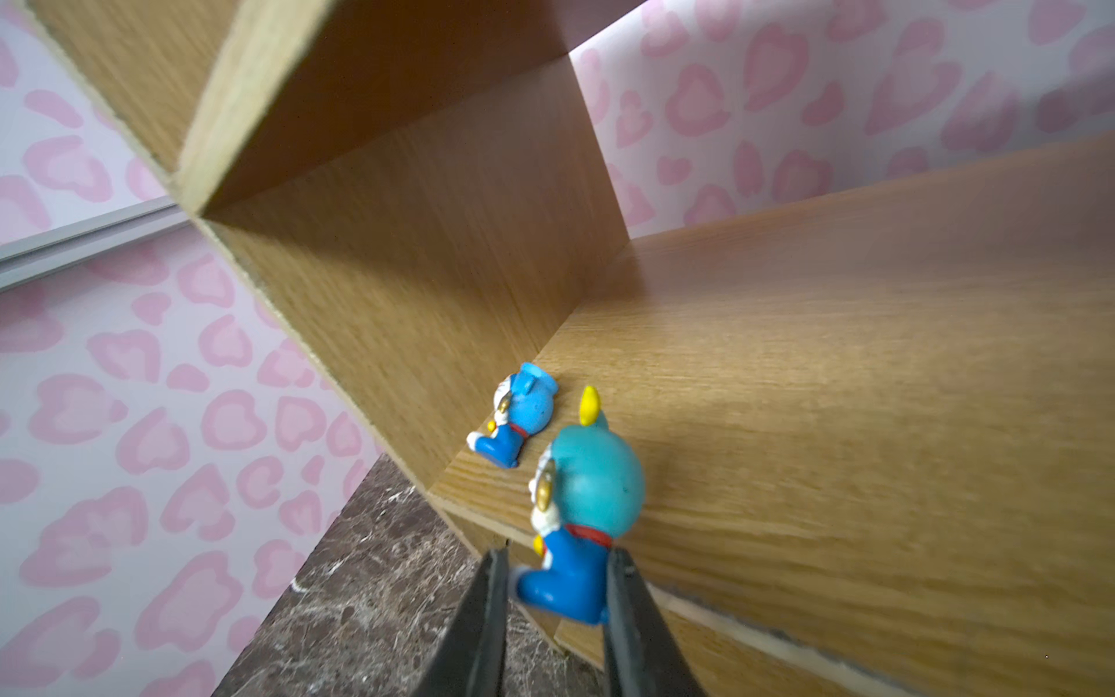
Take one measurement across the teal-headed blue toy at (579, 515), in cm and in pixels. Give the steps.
Real size ≈ 4.8 cm
Opposite edges: (550, 610), (608, 426)
Apparent size = √((608 − 550)² + (610 − 426)²) = 193 px
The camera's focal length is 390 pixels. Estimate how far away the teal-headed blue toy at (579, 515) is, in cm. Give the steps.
Depth = focal length × real size ÷ apparent size = 390 × 4.8 ÷ 193 = 9.7 cm
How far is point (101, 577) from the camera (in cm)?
37.5
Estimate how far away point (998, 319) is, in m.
0.134
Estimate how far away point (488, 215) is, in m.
0.231
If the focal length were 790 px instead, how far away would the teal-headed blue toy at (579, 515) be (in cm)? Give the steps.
Depth = focal length × real size ÷ apparent size = 790 × 4.8 ÷ 193 = 19.6 cm
